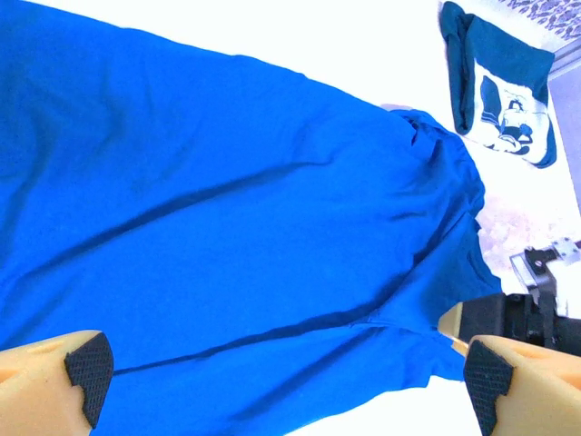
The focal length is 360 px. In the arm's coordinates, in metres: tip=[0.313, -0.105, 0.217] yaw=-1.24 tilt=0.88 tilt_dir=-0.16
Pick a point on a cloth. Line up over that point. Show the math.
Cloth: at (228, 201)
Spot straight below the gripper: (152, 336)
Error right in the image ≈ 0.052 m
Error up in the image ≈ 0.113 m
Image right, in the arm's axes = (cos(yaw), sin(yaw)) = (cos(-1.24), sin(-1.24)) = (0.325, -0.946)
Image up, in the arm's axes = (-sin(yaw), cos(yaw)) = (0.946, 0.325)
Move = error right × image right + error up × image up = 0.052 × (0.325, -0.946) + 0.113 × (0.946, 0.325) = (0.124, -0.012) m
Goal = tip + move = (0.313, -0.105) + (0.124, -0.012) = (0.437, -0.117) m
Distance to move = √(0.124² + (-0.012)²) = 0.125 m
Lined up before moving (within 0.02 m)? 0.125 ≥ 0.02, so no
